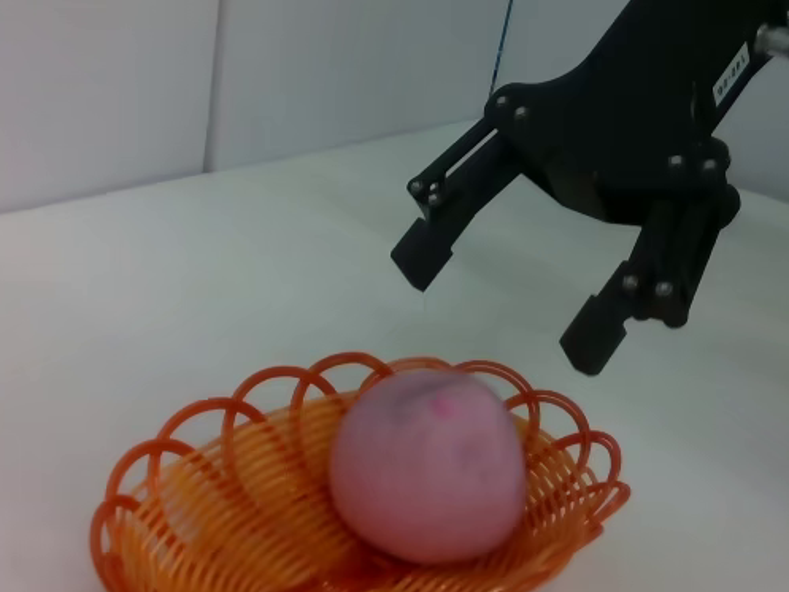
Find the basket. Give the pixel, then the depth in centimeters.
(191, 529), 28.3 centimeters
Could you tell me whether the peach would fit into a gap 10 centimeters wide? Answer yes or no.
yes
